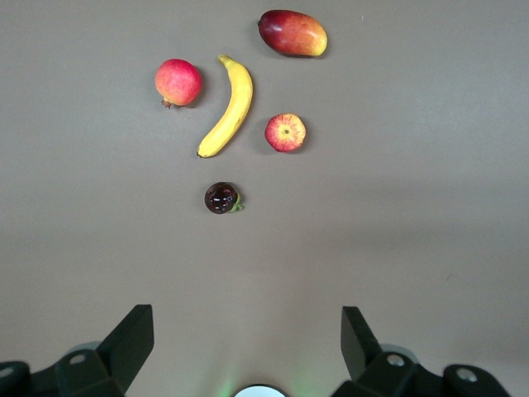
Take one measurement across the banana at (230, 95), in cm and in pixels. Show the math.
Actual size ≈ 16.2 cm
Endpoints: (218, 151), (238, 63)
Apparent size = √((238 - 218)² + (151 - 63)²) = 90 px
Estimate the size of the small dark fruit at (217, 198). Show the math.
Actual size ≈ 6.5 cm
Endpoints: (204, 202), (238, 193)
Apparent size = √((238 - 204)² + (202 - 193)²) = 35 px
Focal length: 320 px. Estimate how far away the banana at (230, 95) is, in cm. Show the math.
Depth = focal length · actual size / apparent size = 320 · 16.2 / 90 = 57.6 cm
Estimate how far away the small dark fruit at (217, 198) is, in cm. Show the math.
Depth = focal length · actual size / apparent size = 320 · 6.5 / 35 = 59.4 cm
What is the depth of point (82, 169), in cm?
65.5
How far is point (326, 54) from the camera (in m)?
0.586
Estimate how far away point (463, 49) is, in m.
0.569
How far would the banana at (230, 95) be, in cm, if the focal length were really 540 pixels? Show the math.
Depth = focal length · actual size / apparent size = 540 · 16.2 / 90 = 97.2 cm
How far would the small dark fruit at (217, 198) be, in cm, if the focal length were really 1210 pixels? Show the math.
Depth = focal length · actual size / apparent size = 1210 · 6.5 / 35 = 224.7 cm
